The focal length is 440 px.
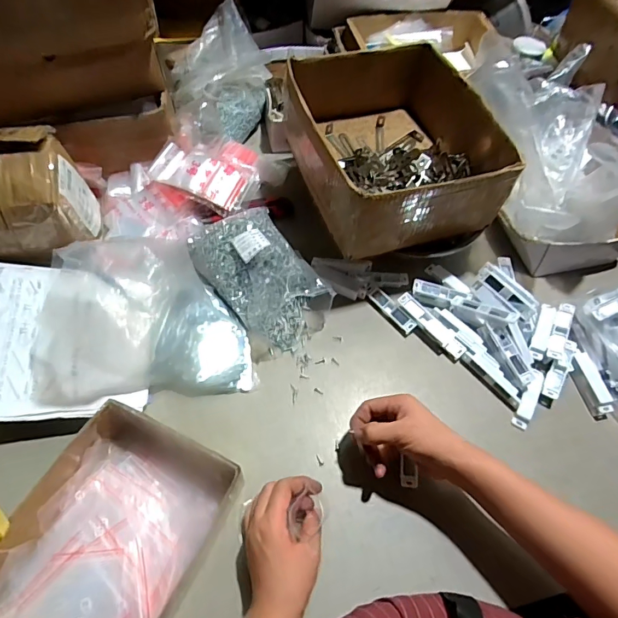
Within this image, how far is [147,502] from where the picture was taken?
0.487 m

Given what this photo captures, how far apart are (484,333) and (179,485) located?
44.9 cm

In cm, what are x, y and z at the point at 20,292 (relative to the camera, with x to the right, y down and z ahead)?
(-38.0, -2.1, 57.6)

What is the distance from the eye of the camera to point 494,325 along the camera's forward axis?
60.2 cm

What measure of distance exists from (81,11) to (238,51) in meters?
0.292

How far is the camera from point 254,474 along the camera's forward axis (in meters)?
0.536

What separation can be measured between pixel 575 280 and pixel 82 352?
75.6 centimetres

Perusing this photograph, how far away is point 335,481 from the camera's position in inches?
20.77

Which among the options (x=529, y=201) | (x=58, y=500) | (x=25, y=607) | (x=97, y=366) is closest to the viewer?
(x=25, y=607)

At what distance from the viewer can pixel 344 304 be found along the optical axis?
0.663 meters

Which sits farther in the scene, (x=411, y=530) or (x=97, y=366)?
(x=97, y=366)

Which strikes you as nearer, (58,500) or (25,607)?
(25,607)

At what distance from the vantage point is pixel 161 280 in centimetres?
57.5

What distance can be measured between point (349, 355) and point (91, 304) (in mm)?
361

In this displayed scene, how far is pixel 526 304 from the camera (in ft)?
2.017

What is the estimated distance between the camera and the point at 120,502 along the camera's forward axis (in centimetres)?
48.3

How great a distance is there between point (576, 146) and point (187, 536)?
0.773m

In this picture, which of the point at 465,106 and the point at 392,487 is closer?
the point at 392,487

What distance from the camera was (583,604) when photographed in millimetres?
393

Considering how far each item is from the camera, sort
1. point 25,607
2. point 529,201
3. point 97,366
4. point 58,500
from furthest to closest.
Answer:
1. point 529,201
2. point 97,366
3. point 58,500
4. point 25,607

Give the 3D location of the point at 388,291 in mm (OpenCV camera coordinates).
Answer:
(123, -27, 676)

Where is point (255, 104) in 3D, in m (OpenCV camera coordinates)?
(-0.101, -0.385, 0.822)

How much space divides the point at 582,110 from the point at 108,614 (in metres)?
0.907
